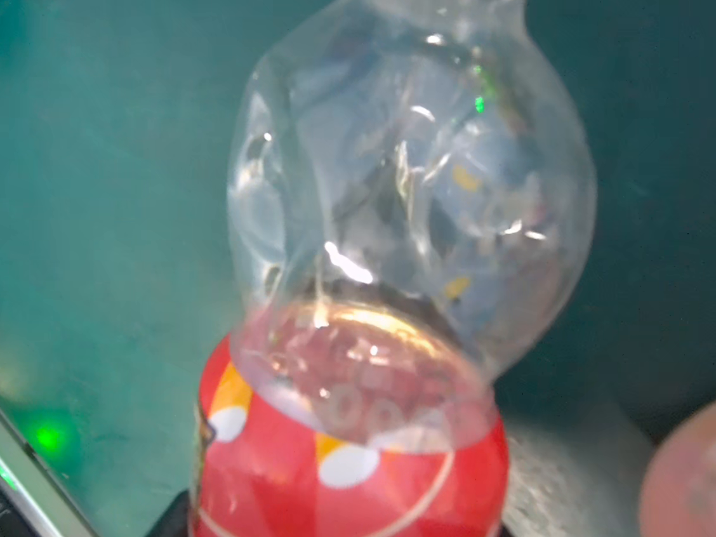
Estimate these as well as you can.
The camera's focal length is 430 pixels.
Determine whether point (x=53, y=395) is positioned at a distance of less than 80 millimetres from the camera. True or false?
false

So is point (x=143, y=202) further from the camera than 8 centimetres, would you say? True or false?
true

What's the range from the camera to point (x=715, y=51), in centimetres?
I'd say 8.9 centimetres.

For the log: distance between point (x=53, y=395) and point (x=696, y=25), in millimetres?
I'd say 211 millimetres.

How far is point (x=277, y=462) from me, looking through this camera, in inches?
2.4 inches from the camera.

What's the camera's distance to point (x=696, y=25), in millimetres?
Close to 89 millimetres.

